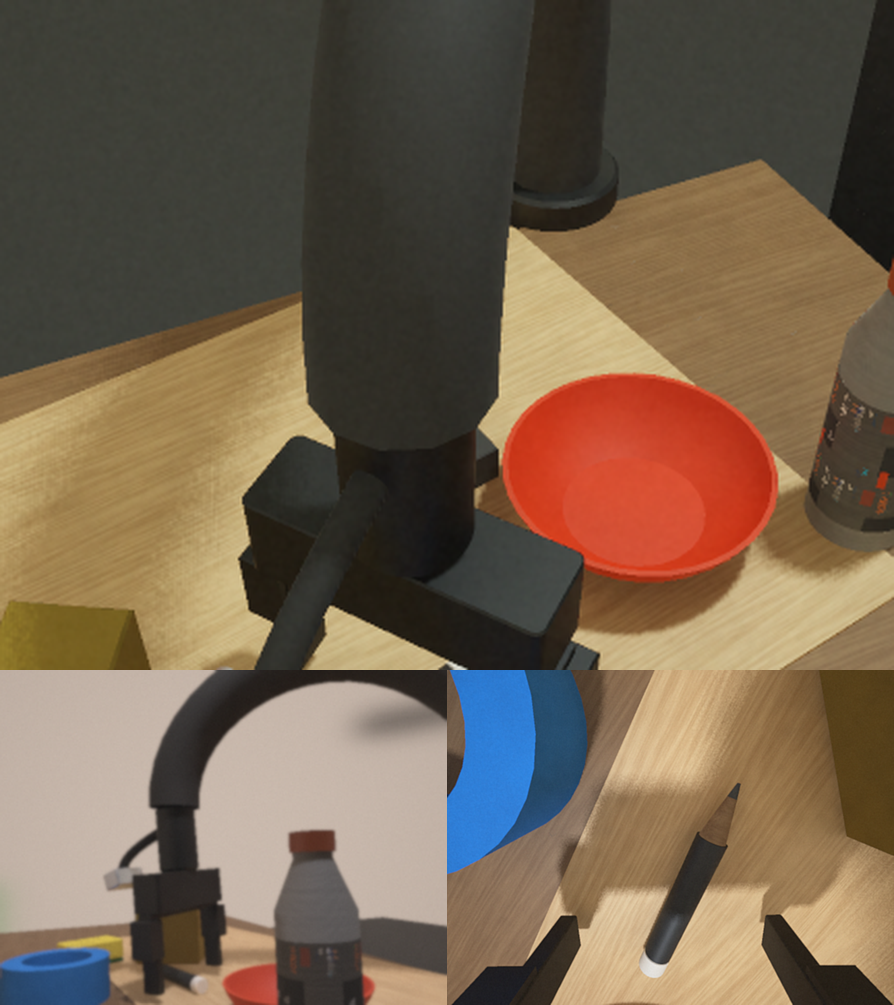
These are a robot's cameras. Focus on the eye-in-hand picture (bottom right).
the marker seen at [688, 888] further than 2 inches from cam
(Y/N)
Y
Seen from the camera, which is farther off, the point at [610, 725] or the point at [613, 890]?
point at [613, 890]
What distance is the point at [790, 795] from the camera at? Give it in inches. Leave out the unit.
4.8
whether the point at [643, 830] is farther from the viewer than the point at [649, 700]
(Y/N)
Y
